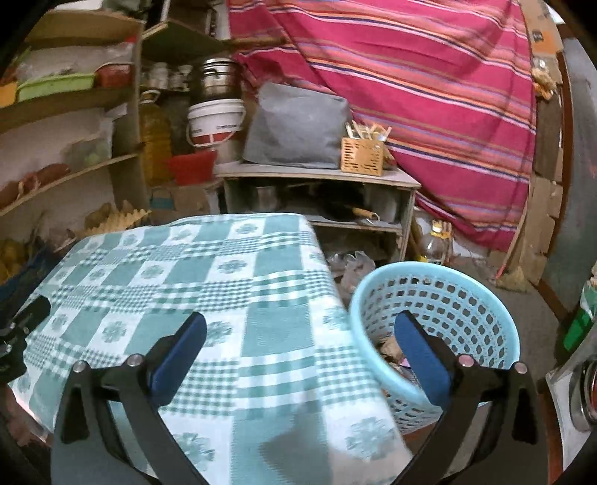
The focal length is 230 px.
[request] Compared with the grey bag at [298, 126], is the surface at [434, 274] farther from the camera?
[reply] No
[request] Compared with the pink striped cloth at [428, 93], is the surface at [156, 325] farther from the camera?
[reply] No
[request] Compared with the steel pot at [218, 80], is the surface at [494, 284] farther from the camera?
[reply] Yes
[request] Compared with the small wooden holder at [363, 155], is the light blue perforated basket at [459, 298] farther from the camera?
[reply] No
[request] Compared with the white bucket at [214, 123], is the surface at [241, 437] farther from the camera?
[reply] No
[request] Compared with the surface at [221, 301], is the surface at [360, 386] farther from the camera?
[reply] No
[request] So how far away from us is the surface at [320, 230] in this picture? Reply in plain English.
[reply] In this image, the depth of the surface at [320, 230] is roughly 115.2 cm.
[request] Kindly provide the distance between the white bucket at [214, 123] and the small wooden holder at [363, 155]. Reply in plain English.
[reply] The small wooden holder at [363, 155] lies at a distance from the white bucket at [214, 123] of about 69.7 cm.
